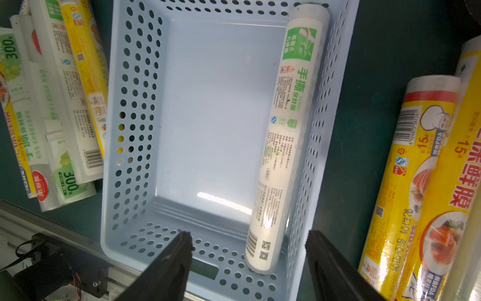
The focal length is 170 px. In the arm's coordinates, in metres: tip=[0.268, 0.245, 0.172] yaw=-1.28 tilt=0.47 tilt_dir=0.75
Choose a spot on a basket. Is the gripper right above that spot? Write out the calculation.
Basket: pixel (196, 52)
Where the gripper would land: (268, 188)
Offset right in the picture ≈ -0.117 m
Offset up in the picture ≈ 0.179 m
Picture right, in the arm's axes = (cos(yaw), sin(yaw)) = (cos(-1.28), sin(-1.28)) = (0.287, -0.958)
Picture up, in the arm's axes = (-sin(yaw), cos(yaw)) = (0.958, 0.287)
Move = offset right × picture right + offset up × picture up = -0.117 × (0.287, -0.958) + 0.179 × (0.958, 0.287) = (0.138, 0.163) m
New position = tip + move = (0.268, 0.245) + (0.138, 0.163) = (0.406, 0.408) m
Length of the move = √(0.138² + 0.163²) = 0.214 m
Lined up (within 0.02 m)? 0.214 ≥ 0.02, so no
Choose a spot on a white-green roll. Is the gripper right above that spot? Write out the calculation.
White-green roll: pixel (306, 29)
Where the gripper would land: (268, 188)
Offset right in the picture ≈ 0.039 m
Offset up in the picture ≈ 0.168 m
Picture right, in the arm's axes = (cos(yaw), sin(yaw)) = (cos(-1.28), sin(-1.28)) = (0.287, -0.958)
Picture up, in the arm's axes = (-sin(yaw), cos(yaw)) = (0.958, 0.287)
Move = offset right × picture right + offset up × picture up = 0.039 × (0.287, -0.958) + 0.168 × (0.958, 0.287) = (0.172, 0.011) m
New position = tip + move = (0.268, 0.245) + (0.172, 0.011) = (0.440, 0.256) m
Length of the move = √(0.172² + 0.011²) = 0.172 m
Lined up (within 0.02 m)? 0.172 ≥ 0.02, so no
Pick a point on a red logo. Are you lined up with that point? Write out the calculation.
Red logo: pixel (42, 184)
Where the gripper would land: (268, 188)
Offset right in the picture ≈ -0.393 m
Offset up in the picture ≈ -0.020 m (as if seen from straight overhead; perspective puts the point's pixel above the landing spot)
Picture right, in the arm's axes = (cos(yaw), sin(yaw)) = (cos(-1.28), sin(-1.28)) = (0.287, -0.958)
Picture up, in the arm's axes = (-sin(yaw), cos(yaw)) = (0.958, 0.287)
Move = offset right × picture right + offset up × picture up = -0.393 × (0.287, -0.958) + (-0.020) × (0.958, 0.287) = (-0.132, 0.371) m
New position = tip + move = (0.268, 0.245) + (-0.132, 0.371) = (0.136, 0.616) m
Length of the move = √((-0.132)² + 0.371²) = 0.394 m
Lined up (within 0.02 m)? 0.394 ≥ 0.02, so no
